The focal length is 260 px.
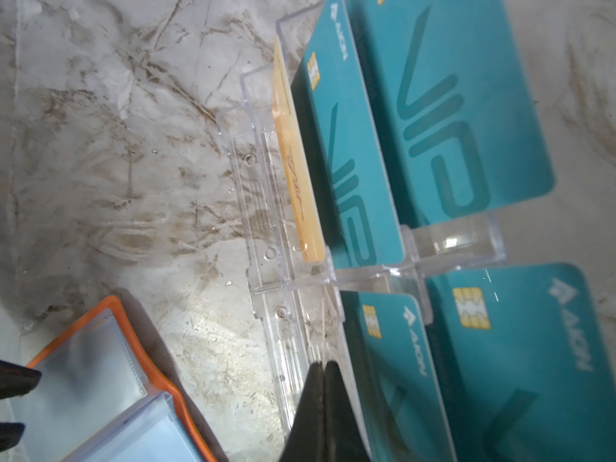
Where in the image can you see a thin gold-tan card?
[295,172]

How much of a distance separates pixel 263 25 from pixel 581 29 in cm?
20.7

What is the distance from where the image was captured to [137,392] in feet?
0.558

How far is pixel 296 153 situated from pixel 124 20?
195mm

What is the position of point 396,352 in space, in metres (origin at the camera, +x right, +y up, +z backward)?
(0.029, -0.037, -0.082)

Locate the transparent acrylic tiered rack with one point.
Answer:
(455, 239)

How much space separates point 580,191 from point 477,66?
0.153 m

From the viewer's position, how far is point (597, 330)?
0.157 ft

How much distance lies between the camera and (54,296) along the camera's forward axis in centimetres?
20.0

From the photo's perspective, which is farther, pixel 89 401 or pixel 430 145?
pixel 89 401

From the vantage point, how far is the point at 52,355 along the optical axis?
0.614 ft

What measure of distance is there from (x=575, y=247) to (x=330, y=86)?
17.2 cm

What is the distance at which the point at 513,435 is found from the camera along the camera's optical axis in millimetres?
63

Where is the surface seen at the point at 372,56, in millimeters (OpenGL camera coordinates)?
(23, 57, -88)

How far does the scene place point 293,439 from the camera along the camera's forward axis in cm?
6.2

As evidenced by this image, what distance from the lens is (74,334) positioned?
0.183m

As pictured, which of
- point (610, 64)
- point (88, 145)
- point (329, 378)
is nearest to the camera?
point (329, 378)

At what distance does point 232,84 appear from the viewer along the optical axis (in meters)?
0.186

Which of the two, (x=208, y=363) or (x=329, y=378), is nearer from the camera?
(x=329, y=378)
